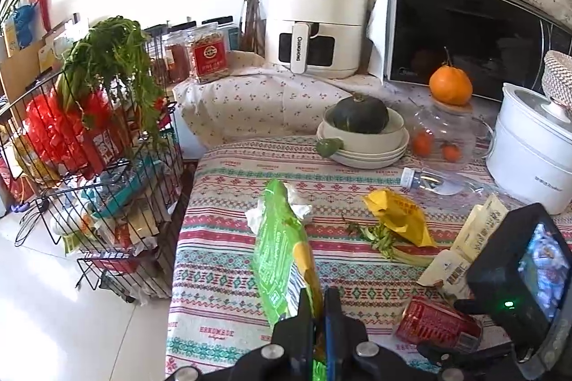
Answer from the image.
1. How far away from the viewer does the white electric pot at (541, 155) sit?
It's about 13.1 inches away.
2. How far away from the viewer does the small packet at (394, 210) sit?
It's about 12.5 inches away.
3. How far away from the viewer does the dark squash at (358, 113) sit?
It's about 17.3 inches away.
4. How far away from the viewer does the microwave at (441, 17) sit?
It's about 14.5 inches away.
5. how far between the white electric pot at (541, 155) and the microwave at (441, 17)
approx 12.1 inches
